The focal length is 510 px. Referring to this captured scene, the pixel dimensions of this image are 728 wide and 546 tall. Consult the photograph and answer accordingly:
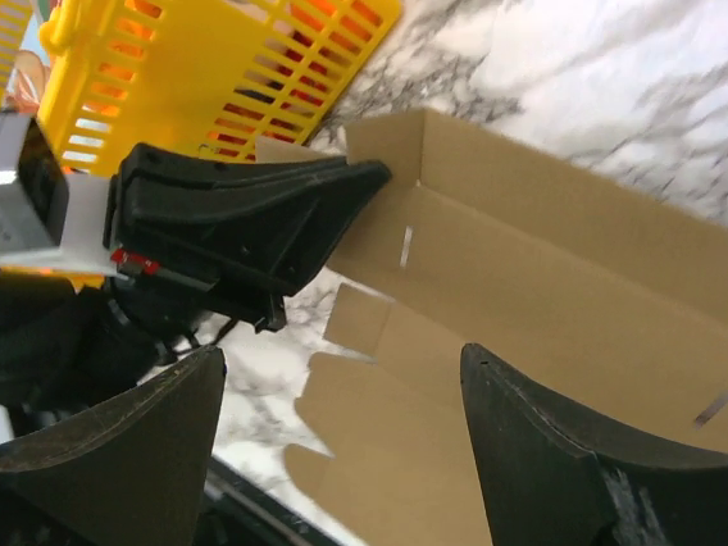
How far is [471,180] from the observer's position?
0.25 m

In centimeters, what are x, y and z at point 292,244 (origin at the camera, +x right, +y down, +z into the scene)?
(-3.7, -1.5, 26.4)

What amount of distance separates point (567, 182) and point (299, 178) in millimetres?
122

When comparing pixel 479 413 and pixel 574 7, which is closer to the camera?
pixel 479 413

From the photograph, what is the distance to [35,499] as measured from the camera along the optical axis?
0.06 metres

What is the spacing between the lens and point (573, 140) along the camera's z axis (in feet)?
1.08

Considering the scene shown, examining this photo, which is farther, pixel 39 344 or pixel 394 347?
pixel 394 347

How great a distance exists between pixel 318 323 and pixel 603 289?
29.4 cm

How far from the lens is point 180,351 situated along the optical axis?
29.8 cm

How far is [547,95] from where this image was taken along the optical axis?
34.3cm

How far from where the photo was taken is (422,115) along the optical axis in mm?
239

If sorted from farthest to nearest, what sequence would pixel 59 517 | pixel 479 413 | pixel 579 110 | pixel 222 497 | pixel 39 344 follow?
pixel 222 497 > pixel 579 110 > pixel 39 344 > pixel 479 413 > pixel 59 517

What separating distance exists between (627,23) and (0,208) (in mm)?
348

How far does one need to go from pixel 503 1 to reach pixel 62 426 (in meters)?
0.39

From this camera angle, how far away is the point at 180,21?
1.081ft

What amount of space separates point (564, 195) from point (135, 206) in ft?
0.60

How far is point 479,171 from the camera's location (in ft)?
0.79

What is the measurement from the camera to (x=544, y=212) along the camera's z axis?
9.10 inches

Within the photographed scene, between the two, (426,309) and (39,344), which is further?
(426,309)

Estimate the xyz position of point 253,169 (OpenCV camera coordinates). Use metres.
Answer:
(-0.055, -0.051, 0.252)

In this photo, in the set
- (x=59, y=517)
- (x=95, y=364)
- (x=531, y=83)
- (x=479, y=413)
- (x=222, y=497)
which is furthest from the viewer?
(x=222, y=497)

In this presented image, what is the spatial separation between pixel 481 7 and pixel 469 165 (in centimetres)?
20.8

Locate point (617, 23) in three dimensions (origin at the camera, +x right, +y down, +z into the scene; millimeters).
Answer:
(158, -155, 316)
